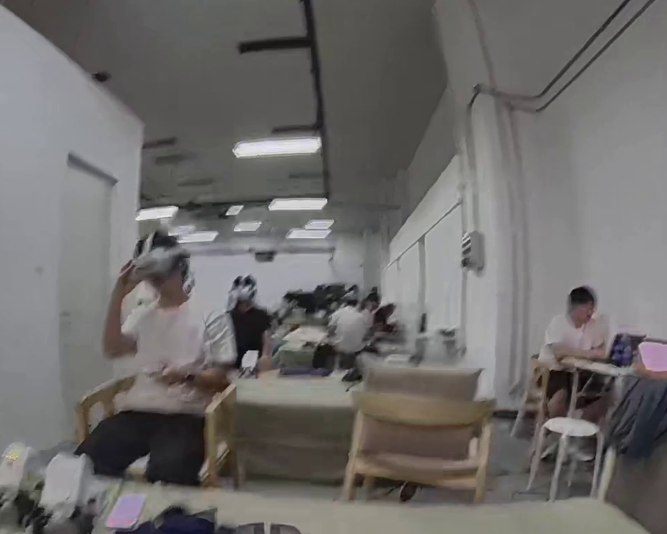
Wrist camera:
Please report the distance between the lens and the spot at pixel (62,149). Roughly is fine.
243 cm.
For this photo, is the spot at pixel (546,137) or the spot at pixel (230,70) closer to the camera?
The spot at pixel (546,137).
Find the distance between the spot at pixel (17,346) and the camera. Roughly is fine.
184 cm.
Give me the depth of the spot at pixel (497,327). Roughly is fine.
350 cm.
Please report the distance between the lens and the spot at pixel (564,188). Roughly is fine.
338 cm.
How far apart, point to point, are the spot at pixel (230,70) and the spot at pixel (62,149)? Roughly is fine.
466 cm.
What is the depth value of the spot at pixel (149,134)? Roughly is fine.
810 cm.
